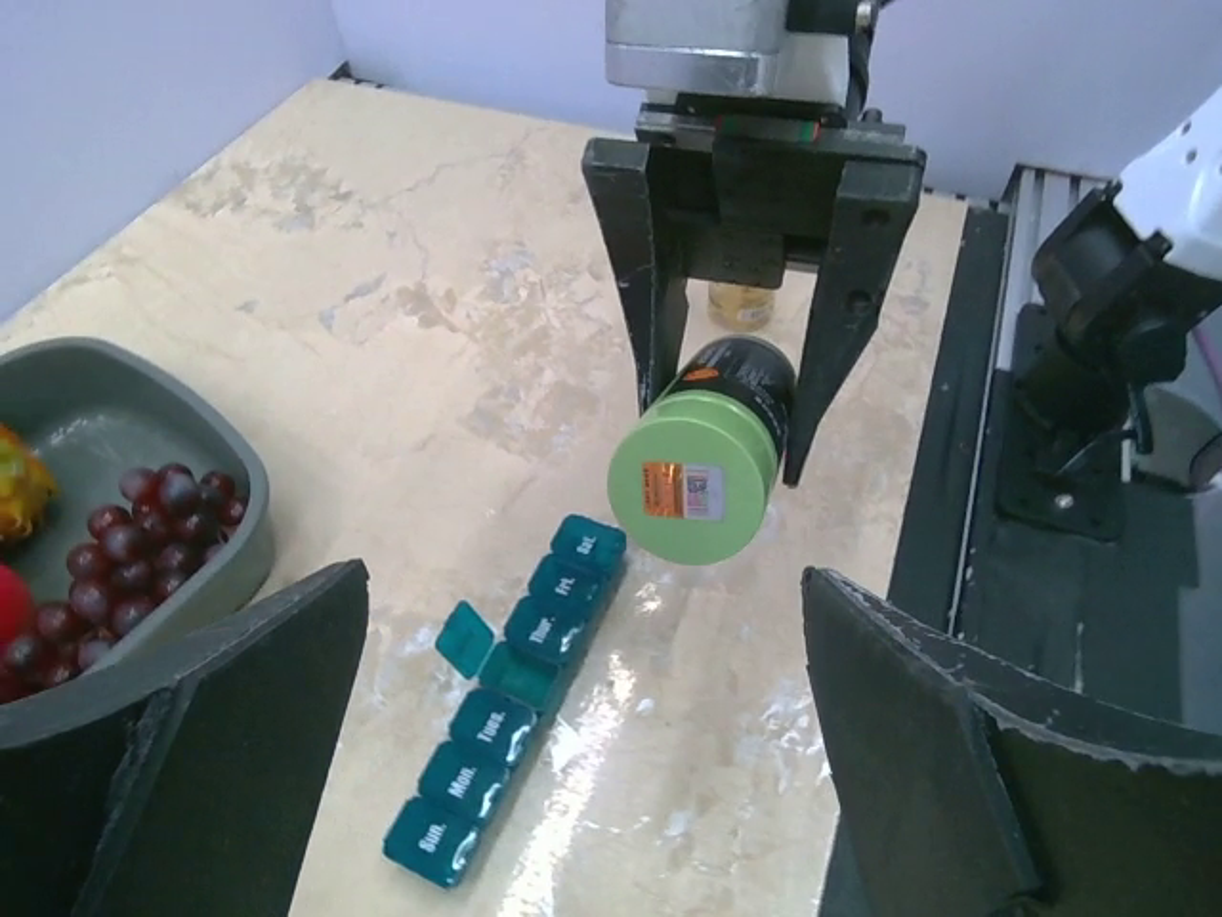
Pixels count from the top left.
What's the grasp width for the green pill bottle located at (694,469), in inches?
Something like 1.8 in.
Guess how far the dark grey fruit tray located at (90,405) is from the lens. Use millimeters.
Estimated at 509 mm.
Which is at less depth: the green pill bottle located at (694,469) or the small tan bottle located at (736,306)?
The green pill bottle sits closer.
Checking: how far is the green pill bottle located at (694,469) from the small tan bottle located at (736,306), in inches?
About 13.9 in apart.
